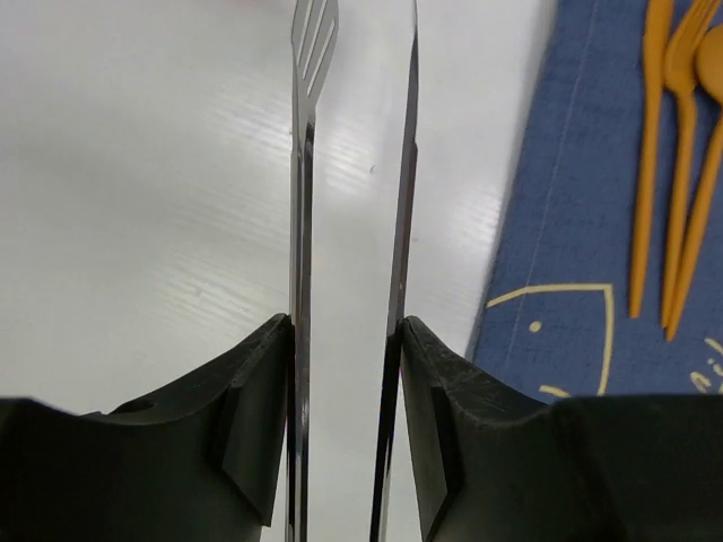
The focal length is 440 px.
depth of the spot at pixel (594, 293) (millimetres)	254
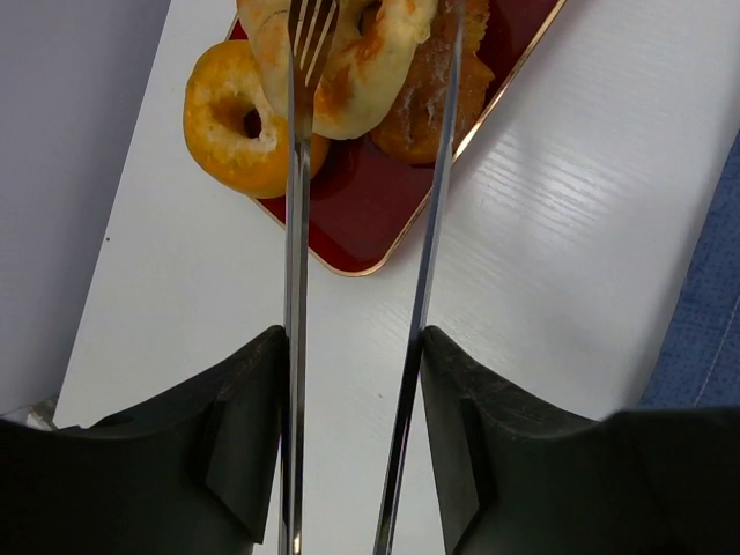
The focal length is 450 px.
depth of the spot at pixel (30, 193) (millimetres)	349
